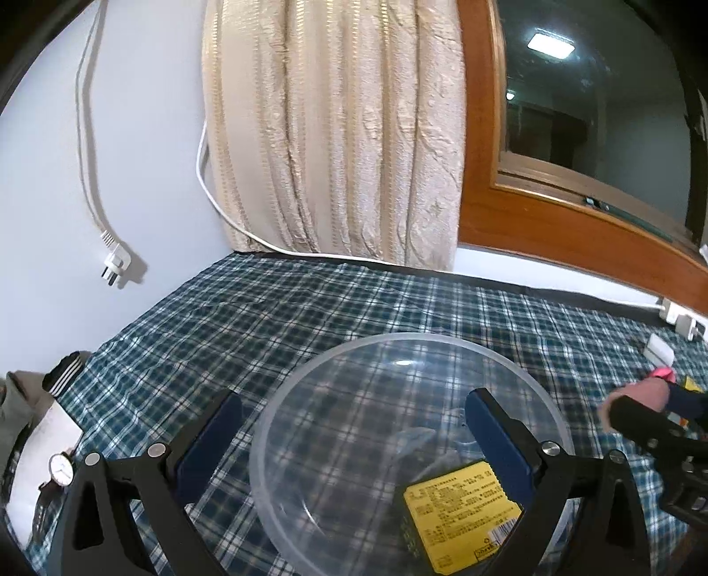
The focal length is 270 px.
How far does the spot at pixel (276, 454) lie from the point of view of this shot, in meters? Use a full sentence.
In camera coordinates, the spot at pixel (276, 454) has a depth of 0.173 meters.
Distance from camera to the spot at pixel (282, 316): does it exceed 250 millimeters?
Yes
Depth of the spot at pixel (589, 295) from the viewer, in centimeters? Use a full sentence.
The estimated depth of the spot at pixel (589, 295) from the camera is 37.1 centimeters.
